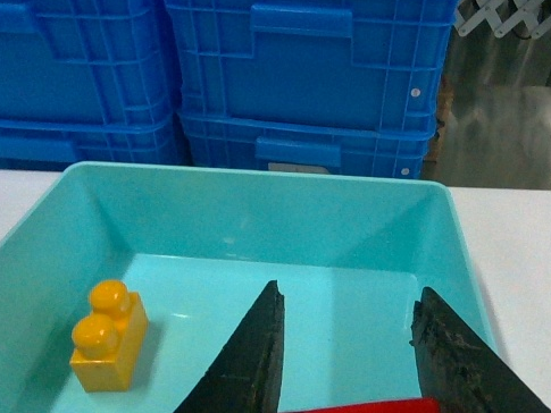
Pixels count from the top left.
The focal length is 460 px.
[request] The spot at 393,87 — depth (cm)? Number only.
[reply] 49.8
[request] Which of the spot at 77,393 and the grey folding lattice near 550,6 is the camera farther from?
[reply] grey folding lattice near 550,6
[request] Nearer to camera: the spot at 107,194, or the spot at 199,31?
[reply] spot at 107,194
